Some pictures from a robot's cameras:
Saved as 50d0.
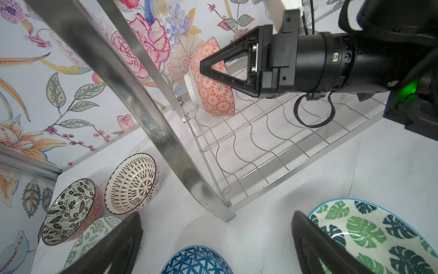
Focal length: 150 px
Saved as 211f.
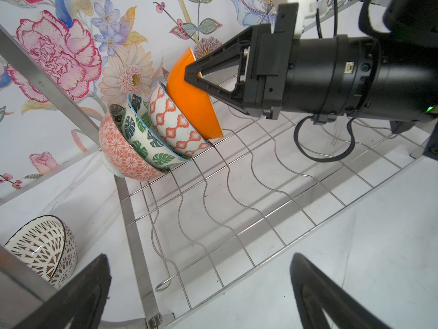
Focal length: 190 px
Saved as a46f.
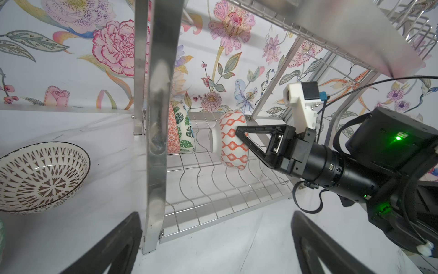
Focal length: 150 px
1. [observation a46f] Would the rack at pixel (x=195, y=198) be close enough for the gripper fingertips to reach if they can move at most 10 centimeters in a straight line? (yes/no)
No.
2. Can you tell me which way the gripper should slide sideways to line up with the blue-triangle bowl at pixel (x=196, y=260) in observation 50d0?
Left.
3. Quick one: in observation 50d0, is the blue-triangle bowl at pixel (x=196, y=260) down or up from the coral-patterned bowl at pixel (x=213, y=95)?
Down.
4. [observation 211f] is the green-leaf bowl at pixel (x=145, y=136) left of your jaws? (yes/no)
Yes.
